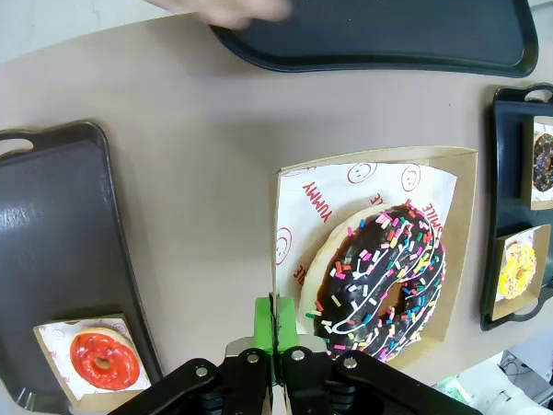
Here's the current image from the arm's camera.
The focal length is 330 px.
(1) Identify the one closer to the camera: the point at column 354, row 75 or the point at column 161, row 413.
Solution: The point at column 161, row 413.
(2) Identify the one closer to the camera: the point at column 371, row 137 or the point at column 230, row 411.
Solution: The point at column 230, row 411.
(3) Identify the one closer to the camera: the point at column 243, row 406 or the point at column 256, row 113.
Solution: The point at column 243, row 406.
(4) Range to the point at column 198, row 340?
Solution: Roughly 15.4 in.
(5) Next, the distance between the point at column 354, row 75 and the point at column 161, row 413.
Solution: Roughly 14.6 in.
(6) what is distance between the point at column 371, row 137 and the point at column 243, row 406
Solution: Roughly 13.7 in.
